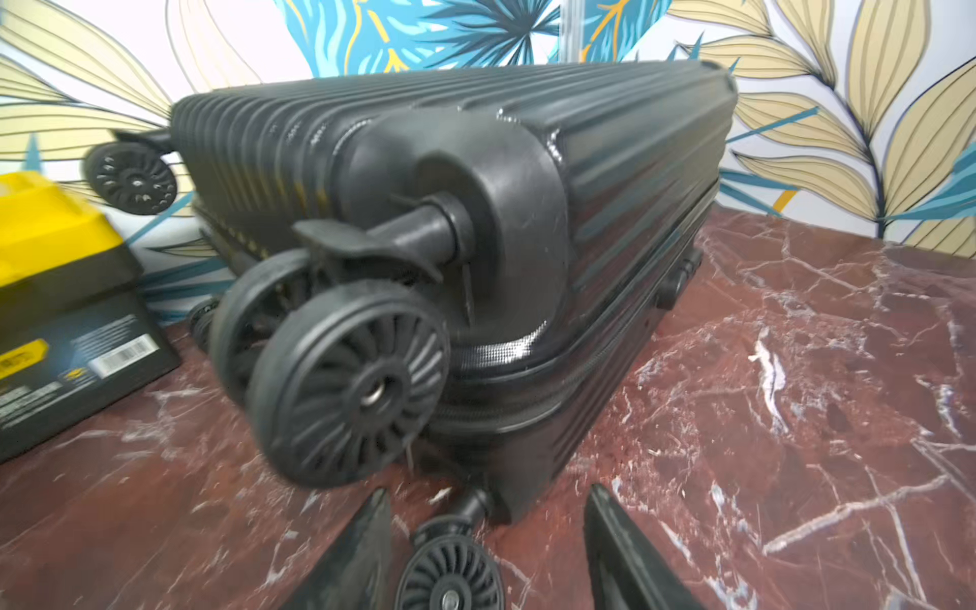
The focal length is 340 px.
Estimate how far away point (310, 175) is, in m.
0.14
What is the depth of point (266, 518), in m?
0.24
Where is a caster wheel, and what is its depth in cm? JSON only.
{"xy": [452, 579], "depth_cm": 15.8}
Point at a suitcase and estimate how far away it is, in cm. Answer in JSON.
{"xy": [452, 223], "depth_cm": 10.5}
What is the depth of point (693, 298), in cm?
39.7
